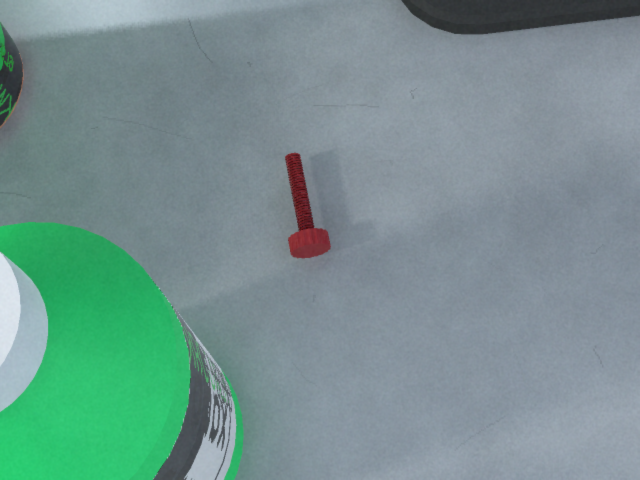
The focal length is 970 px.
the point at (x=22, y=349) vs the bolt at (x=307, y=233) farther - The bolt at (x=307, y=233).
the point at (x=210, y=441) camera distance - 22.5 cm.
the point at (x=160, y=390) camera range - 18.2 cm.
camera range to the point at (x=428, y=429) - 27.0 cm.
d(the point at (x=521, y=22), the bolt at (x=307, y=233)) - 9.8 cm.
